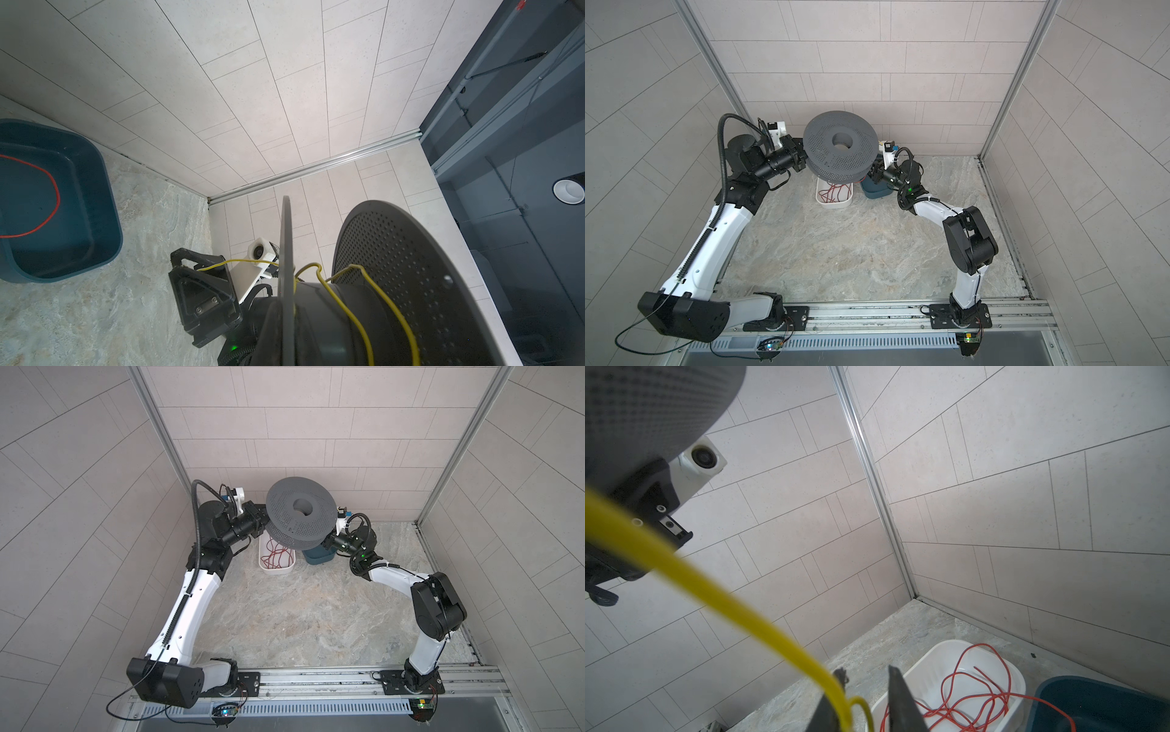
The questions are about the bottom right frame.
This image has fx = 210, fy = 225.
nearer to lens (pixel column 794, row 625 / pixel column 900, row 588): pixel column 794, row 625
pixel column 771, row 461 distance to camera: 59.0 cm
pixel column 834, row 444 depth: 64.4 cm
